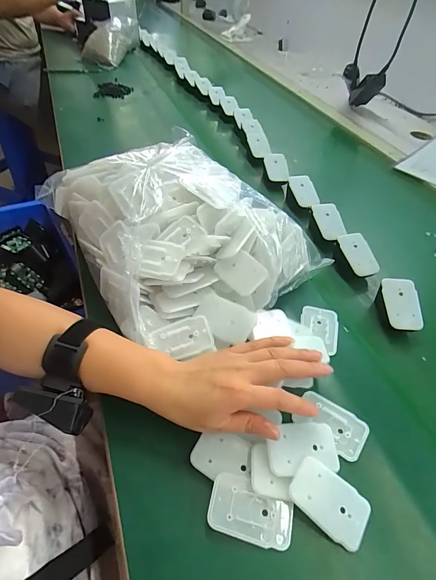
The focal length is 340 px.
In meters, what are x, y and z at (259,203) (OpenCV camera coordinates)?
(0.054, -0.114, 0.450)

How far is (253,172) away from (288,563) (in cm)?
62.2

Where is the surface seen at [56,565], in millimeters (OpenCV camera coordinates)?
(-141, 240, 300)

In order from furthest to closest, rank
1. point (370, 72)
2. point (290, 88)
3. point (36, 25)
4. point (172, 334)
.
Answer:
point (36, 25) > point (290, 88) > point (370, 72) > point (172, 334)

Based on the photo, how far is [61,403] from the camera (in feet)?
1.022

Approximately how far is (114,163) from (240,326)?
0.877ft

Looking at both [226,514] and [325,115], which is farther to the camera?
[325,115]

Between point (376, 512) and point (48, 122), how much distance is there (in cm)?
128.6

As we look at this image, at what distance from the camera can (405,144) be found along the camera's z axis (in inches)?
32.28

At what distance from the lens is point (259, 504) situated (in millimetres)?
291

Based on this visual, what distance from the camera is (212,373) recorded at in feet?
1.017

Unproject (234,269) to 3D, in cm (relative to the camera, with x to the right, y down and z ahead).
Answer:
(2.0, -2.4, 41.4)

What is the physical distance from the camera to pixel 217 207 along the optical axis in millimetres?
427

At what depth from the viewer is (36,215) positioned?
0.753 meters

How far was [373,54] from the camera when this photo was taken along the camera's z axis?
2.277 feet

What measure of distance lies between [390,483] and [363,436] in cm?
4.3

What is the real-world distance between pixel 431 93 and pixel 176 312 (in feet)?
3.312

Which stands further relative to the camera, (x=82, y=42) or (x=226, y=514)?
(x=82, y=42)

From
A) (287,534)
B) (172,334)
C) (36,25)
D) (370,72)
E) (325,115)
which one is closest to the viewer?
(287,534)

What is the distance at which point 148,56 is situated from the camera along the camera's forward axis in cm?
106.5

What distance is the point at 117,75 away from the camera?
93.9cm

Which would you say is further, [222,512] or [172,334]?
[172,334]
